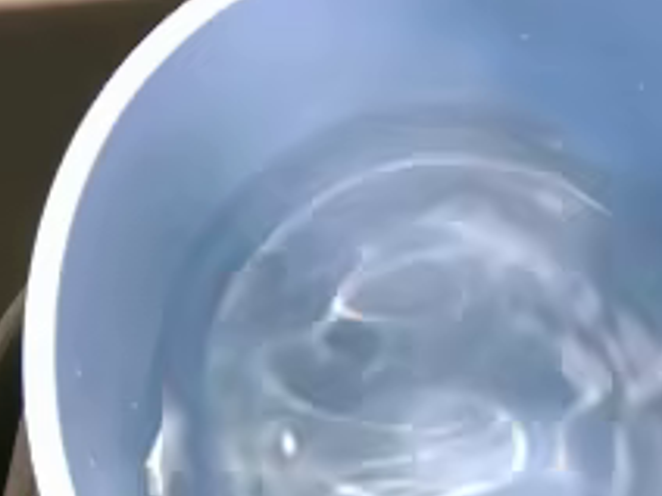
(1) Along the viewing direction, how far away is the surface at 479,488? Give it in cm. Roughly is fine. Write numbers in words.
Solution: eleven centimetres
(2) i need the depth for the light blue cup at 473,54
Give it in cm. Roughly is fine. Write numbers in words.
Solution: ten centimetres
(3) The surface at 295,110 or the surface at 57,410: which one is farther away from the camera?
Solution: the surface at 295,110
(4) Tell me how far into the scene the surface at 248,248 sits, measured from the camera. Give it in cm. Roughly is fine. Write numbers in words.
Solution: eleven centimetres
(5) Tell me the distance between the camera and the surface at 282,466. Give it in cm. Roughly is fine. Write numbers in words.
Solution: eleven centimetres
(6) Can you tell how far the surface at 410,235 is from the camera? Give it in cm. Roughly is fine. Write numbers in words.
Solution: eleven centimetres
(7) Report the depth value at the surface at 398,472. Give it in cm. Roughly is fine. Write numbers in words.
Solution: eleven centimetres
